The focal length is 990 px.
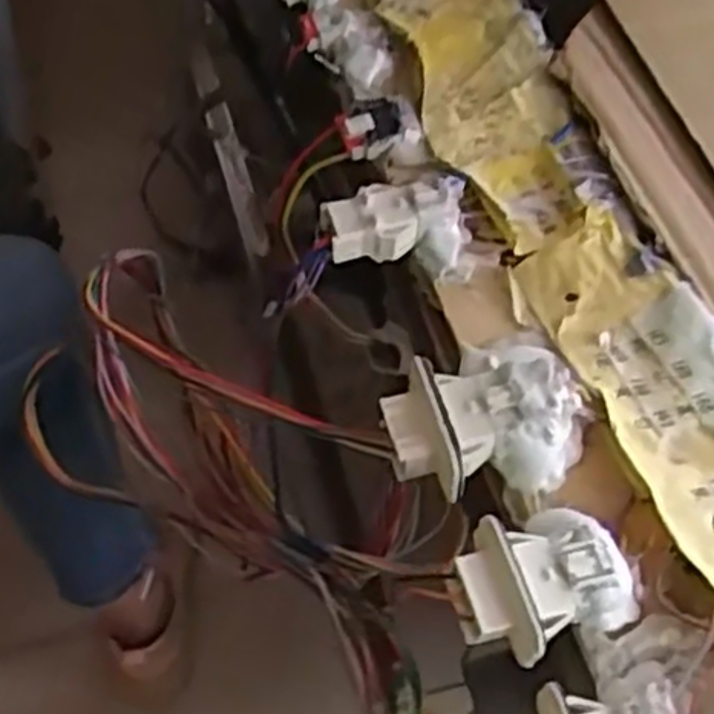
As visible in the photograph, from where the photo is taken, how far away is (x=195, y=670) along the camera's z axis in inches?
41.19

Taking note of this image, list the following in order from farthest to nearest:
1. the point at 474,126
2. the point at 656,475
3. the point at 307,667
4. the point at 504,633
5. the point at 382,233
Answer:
the point at 307,667, the point at 474,126, the point at 382,233, the point at 656,475, the point at 504,633

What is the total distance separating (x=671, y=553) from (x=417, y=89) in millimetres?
211

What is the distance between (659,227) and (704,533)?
4.80 inches

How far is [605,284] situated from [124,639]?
794 millimetres

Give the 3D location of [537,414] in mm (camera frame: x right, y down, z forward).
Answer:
(55, 18, 305)

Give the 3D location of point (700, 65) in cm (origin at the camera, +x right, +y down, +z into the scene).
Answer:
(14.2, -12.1, 41.0)

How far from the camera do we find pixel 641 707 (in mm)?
266

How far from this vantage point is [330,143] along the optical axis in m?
0.40

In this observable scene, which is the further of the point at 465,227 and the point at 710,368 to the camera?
the point at 465,227

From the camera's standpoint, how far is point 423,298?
0.39m

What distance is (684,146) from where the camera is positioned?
15.30 inches

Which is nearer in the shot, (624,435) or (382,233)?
(624,435)

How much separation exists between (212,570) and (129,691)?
0.16m

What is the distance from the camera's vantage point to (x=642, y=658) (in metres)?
0.28

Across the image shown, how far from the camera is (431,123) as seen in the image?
0.39 metres

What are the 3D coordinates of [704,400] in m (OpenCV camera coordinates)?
(0.112, 0.014, 0.321)

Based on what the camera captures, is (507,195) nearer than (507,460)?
No

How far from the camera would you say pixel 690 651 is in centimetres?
28.1

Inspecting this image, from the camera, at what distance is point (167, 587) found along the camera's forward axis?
1.02 m

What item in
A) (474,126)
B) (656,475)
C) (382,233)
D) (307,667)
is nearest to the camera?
(656,475)

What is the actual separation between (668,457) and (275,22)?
27.6cm

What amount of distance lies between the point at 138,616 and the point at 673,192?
2.562ft
